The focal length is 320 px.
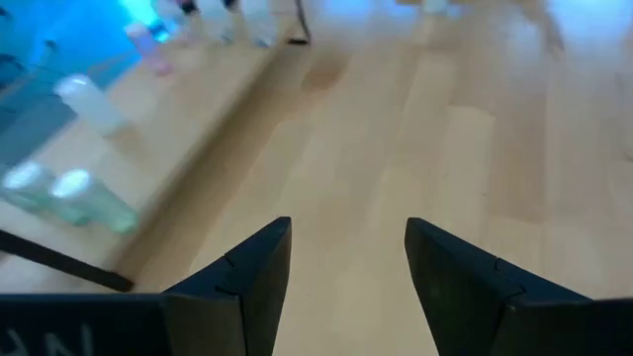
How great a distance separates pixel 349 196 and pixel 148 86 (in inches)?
11.78

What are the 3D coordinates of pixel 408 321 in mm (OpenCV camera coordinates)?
(66, 104, 234)

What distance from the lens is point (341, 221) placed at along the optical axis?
11.60 inches

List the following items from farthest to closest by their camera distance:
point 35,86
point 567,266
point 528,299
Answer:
point 35,86
point 567,266
point 528,299

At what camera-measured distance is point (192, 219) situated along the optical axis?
0.325 meters

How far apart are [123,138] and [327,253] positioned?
261 mm

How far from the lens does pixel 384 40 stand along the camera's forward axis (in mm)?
458

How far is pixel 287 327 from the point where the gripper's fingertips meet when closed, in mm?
170

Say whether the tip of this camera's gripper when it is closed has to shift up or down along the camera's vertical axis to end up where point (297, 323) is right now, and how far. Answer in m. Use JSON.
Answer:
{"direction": "down", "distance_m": 0.092}

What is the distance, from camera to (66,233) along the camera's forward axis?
0.284m

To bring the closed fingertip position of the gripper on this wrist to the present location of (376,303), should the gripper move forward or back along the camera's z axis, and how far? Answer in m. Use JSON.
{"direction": "forward", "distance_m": 0.137}

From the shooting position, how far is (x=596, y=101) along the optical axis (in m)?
0.325

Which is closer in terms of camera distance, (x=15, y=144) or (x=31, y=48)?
(x=15, y=144)

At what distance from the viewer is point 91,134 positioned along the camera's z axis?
367 millimetres

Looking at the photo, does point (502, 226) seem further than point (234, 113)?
No

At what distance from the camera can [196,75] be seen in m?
0.404

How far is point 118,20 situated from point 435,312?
3.769 m

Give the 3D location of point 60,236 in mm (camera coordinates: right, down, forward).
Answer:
(-231, 50, 283)

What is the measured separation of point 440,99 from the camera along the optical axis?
0.366m

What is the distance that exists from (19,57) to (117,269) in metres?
3.670

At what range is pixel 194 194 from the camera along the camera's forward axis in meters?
0.345

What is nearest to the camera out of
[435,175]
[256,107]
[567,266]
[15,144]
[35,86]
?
[567,266]

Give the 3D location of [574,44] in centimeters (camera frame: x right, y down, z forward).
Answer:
(30.7, -16.4, 38.1)

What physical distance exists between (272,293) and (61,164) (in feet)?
1.237

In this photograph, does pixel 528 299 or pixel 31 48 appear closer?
pixel 528 299

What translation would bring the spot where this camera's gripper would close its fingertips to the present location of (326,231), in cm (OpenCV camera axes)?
(-0.3, 2.7, 18.1)

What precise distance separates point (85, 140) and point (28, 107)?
269.0 cm
